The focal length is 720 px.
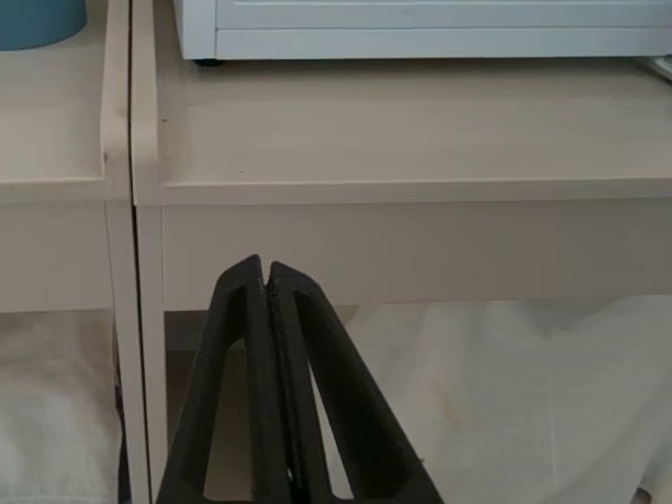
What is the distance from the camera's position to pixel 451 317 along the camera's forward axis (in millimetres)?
666

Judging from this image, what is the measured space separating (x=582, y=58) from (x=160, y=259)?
0.362 m

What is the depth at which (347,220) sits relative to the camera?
17.38 inches

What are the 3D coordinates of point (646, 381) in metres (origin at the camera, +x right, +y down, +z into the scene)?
(0.291, 0.126, 0.742)

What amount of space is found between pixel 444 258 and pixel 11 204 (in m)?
0.268

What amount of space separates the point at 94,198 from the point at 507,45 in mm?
313

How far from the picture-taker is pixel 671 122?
0.531m

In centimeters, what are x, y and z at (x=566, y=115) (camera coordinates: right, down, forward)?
(14.8, -8.9, 52.1)

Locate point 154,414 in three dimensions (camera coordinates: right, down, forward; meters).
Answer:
(-0.138, 0.123, 0.526)

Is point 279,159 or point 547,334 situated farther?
point 547,334

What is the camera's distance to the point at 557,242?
492 millimetres

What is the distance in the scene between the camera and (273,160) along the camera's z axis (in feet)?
1.417

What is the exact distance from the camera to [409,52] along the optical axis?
20.78 inches

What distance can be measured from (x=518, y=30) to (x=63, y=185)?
334mm

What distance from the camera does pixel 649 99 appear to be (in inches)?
21.84

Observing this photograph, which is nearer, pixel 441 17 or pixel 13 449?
pixel 441 17

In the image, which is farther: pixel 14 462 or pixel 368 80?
pixel 14 462

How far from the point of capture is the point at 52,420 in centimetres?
65.6

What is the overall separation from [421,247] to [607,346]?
1.095 feet

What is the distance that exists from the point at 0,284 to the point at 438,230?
0.274 m

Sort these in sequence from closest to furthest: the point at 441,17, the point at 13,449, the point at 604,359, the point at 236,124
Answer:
the point at 236,124
the point at 441,17
the point at 13,449
the point at 604,359

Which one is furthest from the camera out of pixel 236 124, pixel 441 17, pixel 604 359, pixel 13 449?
pixel 604 359

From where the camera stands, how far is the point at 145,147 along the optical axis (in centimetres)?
38.3
